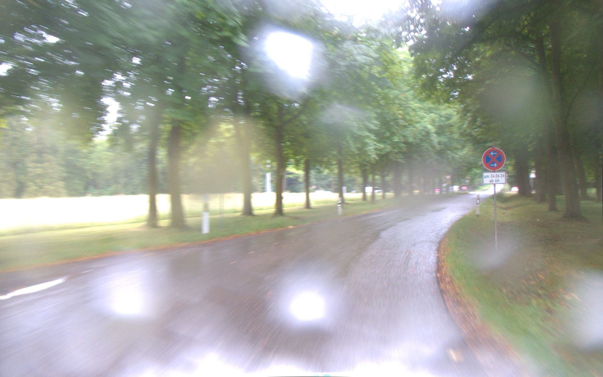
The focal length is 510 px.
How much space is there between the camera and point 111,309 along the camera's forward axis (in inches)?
233

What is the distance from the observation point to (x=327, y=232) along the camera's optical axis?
1571 cm

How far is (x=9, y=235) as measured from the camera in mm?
23491

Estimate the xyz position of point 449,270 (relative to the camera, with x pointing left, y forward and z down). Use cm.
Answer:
(-264, 936, 150)

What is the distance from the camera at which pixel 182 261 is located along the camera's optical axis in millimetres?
9662

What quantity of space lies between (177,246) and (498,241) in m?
10.8

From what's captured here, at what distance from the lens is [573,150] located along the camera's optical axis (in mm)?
21236

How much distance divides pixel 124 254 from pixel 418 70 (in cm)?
1173

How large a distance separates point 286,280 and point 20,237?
60.8ft

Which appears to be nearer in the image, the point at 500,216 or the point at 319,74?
the point at 319,74

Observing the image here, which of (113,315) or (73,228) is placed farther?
(73,228)

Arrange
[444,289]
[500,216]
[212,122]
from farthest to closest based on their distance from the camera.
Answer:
[212,122] → [500,216] → [444,289]

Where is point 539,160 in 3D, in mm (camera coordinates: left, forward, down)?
(-17784, 38754, -1842)

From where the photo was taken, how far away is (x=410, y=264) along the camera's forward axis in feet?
32.4

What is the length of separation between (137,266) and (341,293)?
159 inches

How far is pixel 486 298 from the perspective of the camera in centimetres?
708

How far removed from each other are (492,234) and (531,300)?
35.7 ft

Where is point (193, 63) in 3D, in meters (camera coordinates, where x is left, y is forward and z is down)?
(3.22, 14.51, -3.32)

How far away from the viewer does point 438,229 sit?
686 inches

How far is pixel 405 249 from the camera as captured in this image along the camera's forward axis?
39.6 feet

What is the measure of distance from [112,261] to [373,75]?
17.6 metres

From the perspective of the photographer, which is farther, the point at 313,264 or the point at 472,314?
the point at 313,264

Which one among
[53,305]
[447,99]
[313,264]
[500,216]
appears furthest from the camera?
[500,216]
